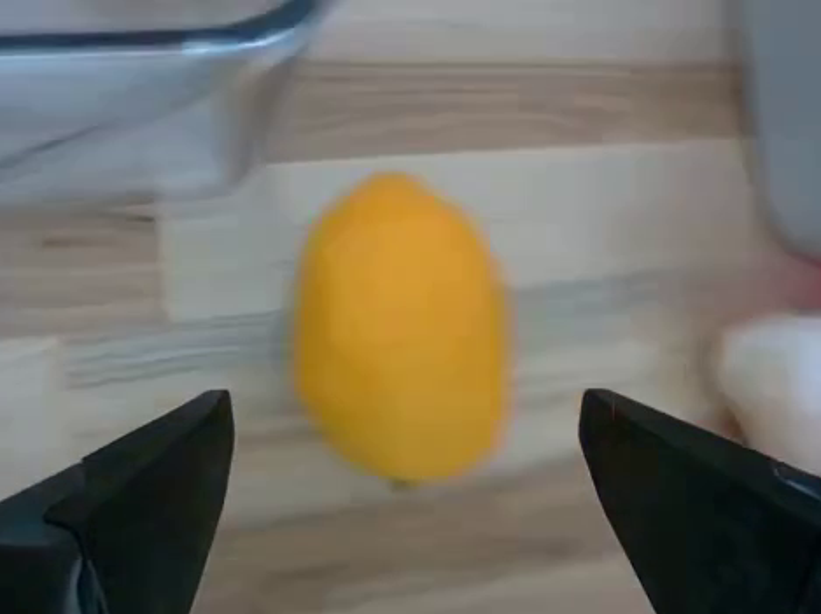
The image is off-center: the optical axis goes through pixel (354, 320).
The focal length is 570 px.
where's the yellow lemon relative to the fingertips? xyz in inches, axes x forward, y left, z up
(0.6, 0.0, 0.7)
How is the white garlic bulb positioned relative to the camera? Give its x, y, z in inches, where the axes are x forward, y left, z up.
(6.1, -4.9, -0.7)
